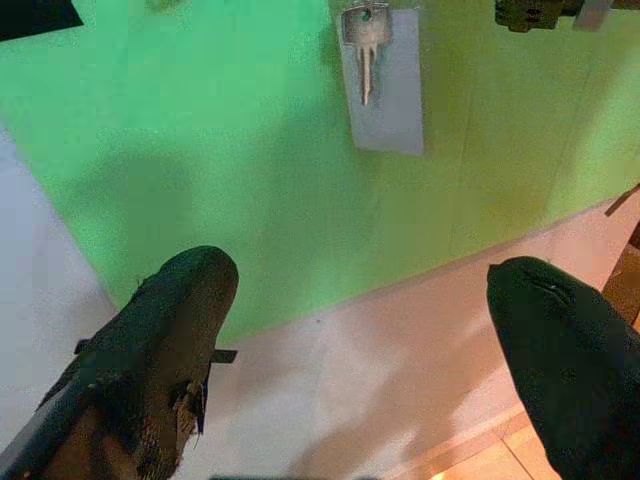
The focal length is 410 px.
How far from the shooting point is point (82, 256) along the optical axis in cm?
24.9

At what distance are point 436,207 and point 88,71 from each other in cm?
27.0

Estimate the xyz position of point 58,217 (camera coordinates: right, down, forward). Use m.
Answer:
(-0.150, -0.012, 0.230)

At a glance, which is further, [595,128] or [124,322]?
[595,128]

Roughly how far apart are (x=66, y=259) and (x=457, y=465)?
790 mm

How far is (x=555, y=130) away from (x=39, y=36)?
0.38 meters

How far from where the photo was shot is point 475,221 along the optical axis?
389 mm

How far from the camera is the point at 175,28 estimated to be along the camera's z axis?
0.20 meters

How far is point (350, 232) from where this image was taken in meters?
0.33

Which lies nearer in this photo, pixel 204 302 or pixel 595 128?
pixel 204 302

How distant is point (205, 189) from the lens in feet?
0.84

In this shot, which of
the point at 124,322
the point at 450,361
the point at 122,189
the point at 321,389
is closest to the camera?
the point at 124,322

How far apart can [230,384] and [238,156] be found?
0.23m

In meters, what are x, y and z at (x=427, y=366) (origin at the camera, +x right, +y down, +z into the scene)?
(0.135, 0.166, 0.530)

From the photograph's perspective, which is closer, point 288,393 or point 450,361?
point 288,393

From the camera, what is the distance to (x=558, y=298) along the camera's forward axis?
3.04 inches

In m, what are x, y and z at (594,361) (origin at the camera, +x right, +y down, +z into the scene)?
(0.044, 0.020, 0.065)

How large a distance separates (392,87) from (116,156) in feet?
0.53

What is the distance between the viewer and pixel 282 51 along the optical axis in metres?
0.23

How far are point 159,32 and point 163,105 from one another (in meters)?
0.04

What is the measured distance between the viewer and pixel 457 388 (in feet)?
2.06

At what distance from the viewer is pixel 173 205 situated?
0.25m

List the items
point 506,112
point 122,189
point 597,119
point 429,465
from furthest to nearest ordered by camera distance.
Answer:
point 429,465, point 597,119, point 506,112, point 122,189
